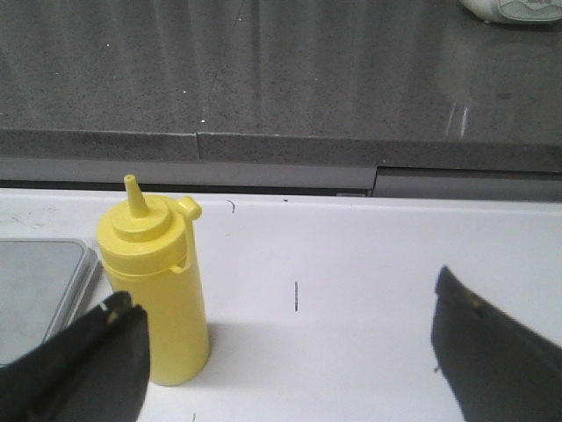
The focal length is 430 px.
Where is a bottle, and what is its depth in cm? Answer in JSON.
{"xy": [145, 233], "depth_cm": 27.2}
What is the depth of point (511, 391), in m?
0.079
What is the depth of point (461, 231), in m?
0.525
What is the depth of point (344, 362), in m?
0.390
